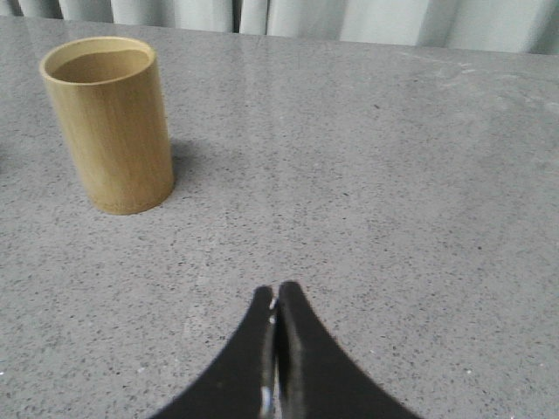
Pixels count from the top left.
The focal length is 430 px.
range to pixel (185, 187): 0.41 metres
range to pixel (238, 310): 0.32 metres
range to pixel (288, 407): 0.09 metres
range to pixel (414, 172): 0.44 metres
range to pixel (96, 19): 0.72 metres
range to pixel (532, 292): 0.34 metres
